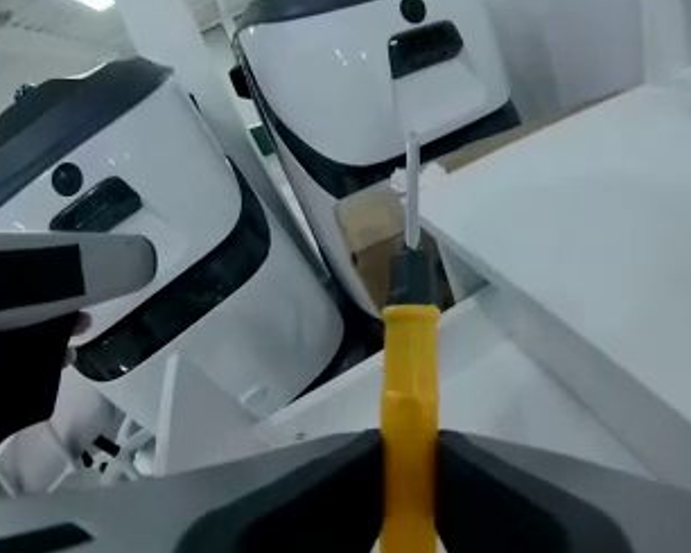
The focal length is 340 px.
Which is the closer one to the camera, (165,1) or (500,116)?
(500,116)

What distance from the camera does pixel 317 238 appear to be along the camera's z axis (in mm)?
1010

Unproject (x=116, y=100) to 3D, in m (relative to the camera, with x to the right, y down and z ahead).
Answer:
(-0.411, -0.297, 0.519)

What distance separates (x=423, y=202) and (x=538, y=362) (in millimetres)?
200

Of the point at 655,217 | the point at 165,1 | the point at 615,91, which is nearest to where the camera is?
the point at 655,217

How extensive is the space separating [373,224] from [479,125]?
429mm

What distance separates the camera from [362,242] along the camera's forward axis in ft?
1.40

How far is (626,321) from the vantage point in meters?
0.12

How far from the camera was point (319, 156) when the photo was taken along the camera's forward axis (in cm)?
67.8

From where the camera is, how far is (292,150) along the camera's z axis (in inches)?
29.24

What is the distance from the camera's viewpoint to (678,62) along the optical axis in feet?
0.82

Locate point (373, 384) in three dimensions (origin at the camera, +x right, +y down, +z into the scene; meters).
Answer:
(0.025, 0.104, 0.319)

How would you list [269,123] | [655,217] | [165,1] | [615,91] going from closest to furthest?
1. [655,217]
2. [615,91]
3. [269,123]
4. [165,1]

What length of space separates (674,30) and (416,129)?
0.46 meters

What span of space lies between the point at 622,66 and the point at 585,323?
0.72 m

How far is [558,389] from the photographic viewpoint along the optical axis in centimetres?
27.4

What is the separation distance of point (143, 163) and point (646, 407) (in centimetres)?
71.3

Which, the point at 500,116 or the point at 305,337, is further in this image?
the point at 305,337

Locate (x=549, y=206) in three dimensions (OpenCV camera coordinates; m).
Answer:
(0.135, -0.047, 0.199)

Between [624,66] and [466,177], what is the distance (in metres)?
0.60

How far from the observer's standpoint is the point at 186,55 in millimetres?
1062

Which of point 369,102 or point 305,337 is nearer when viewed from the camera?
point 369,102

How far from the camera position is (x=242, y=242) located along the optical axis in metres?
0.71
